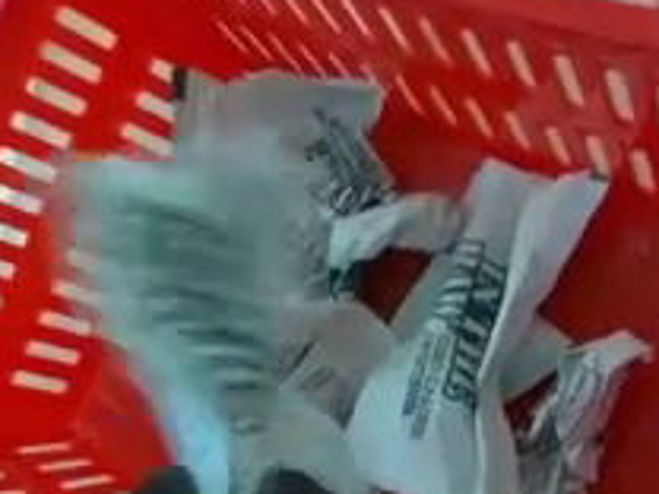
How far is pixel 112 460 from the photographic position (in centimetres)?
21.0

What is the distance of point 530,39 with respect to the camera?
0.141m

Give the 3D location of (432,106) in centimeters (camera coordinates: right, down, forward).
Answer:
(1.6, -2.3, 18.2)

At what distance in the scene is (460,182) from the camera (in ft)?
0.622

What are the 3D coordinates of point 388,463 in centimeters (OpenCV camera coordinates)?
(0.9, 3.5, 16.8)

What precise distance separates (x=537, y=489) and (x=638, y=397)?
0.022 meters

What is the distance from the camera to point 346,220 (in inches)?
7.30

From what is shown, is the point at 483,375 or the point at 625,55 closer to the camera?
the point at 625,55

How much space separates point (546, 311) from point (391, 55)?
1.96 inches

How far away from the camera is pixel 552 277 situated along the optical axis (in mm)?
173

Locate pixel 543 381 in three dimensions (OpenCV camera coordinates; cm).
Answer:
(3.3, 2.2, 17.2)

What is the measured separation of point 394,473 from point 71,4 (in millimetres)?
101

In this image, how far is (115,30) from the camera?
0.195 metres

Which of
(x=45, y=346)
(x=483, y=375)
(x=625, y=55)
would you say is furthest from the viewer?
(x=45, y=346)

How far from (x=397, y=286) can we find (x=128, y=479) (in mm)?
69

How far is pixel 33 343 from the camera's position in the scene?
0.206m

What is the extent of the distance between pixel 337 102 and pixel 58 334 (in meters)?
0.075

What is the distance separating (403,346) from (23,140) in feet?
0.263

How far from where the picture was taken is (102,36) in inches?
7.64

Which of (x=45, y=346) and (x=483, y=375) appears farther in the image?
(x=45, y=346)

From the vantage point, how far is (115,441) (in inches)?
8.34

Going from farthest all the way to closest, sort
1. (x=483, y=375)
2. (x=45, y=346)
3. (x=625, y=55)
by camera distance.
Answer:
(x=45, y=346) → (x=483, y=375) → (x=625, y=55)
